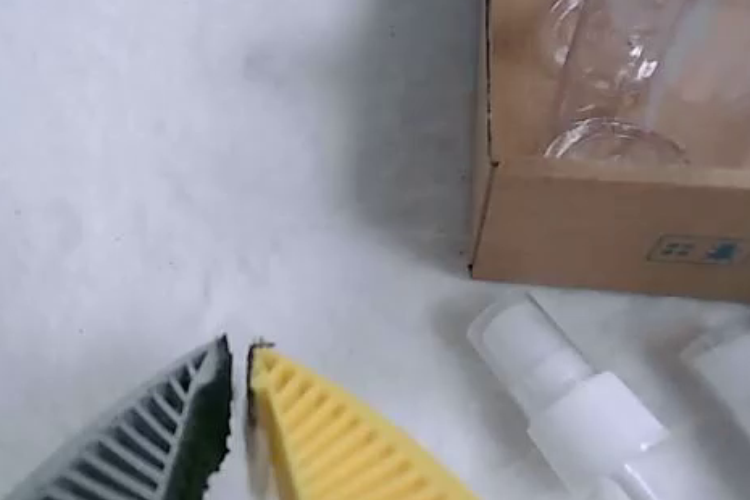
Question: Is the width of the white bottle cap at [521, 344] above 2 inches? Answer yes or no.
Answer: No

Question: how long the white bottle cap at [521, 344] in real life
Use inches.
Answer: 0.9

Question: How far is the cardboard box at [692, 231] located from the wrinkled white cloth at [115, 99], in inches?
Answer: 6.0

